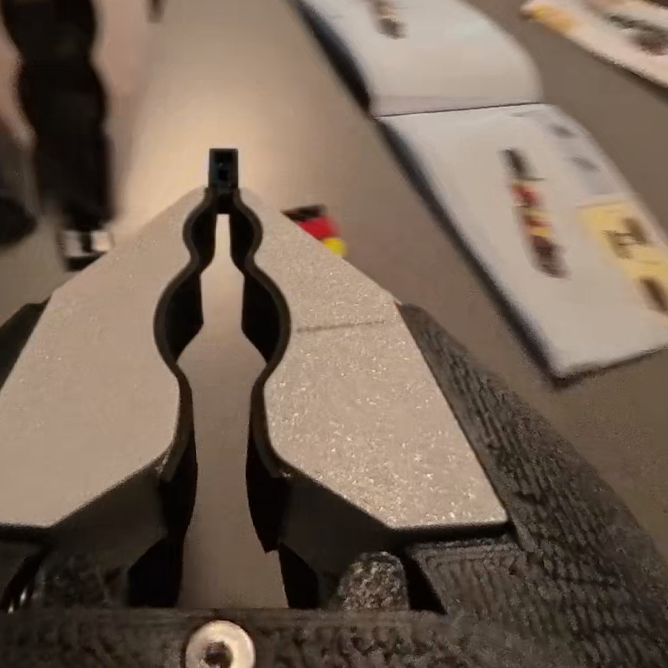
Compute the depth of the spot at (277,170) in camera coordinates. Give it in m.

~0.235 metres

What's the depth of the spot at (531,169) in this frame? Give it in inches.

~11.2 inches

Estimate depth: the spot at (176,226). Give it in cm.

~11.0 centimetres

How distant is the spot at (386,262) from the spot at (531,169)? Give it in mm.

~99 millimetres

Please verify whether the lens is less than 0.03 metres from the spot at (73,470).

nope

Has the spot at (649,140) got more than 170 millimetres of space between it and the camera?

yep

